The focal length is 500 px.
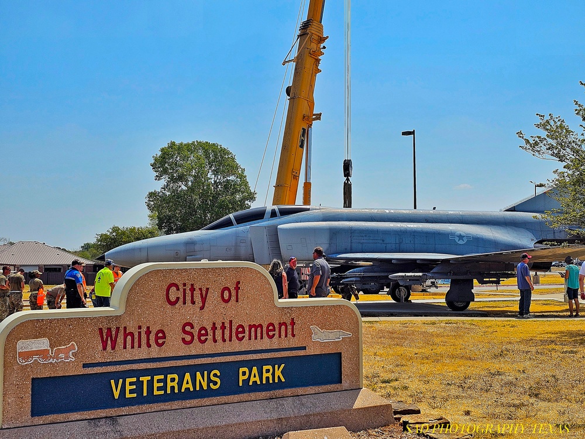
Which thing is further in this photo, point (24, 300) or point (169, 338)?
point (24, 300)

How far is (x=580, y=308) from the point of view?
16.1 meters

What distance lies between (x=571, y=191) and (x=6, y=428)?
33.4ft

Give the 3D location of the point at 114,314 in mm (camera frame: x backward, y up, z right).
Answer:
(-4145, -787, -1474)

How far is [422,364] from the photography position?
720cm

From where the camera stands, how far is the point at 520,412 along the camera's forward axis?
16.2ft

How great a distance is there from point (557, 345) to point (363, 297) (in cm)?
1439

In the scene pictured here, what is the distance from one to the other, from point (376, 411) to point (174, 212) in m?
54.6

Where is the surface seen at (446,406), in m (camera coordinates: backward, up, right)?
(-5.26, -1.96, 1.61)

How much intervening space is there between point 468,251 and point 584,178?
8.01m

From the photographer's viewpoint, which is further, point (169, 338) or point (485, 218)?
point (485, 218)

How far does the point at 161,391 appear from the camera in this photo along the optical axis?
4230 millimetres

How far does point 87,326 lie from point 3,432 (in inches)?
36.1

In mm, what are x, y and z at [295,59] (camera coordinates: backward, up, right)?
(-19891, 6356, 105)

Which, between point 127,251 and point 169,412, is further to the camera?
point 127,251

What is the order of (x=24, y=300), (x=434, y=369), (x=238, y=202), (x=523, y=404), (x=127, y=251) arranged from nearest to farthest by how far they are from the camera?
(x=523, y=404) → (x=434, y=369) → (x=127, y=251) → (x=24, y=300) → (x=238, y=202)

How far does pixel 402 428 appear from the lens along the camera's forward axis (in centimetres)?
457

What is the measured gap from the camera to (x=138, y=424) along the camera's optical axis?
13.1 feet

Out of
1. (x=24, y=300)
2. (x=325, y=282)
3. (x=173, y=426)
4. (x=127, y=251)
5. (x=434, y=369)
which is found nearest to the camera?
(x=173, y=426)

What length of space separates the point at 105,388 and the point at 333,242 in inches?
501

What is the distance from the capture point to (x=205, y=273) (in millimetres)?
4484

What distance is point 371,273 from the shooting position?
1580cm

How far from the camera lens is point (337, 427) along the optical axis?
421 centimetres
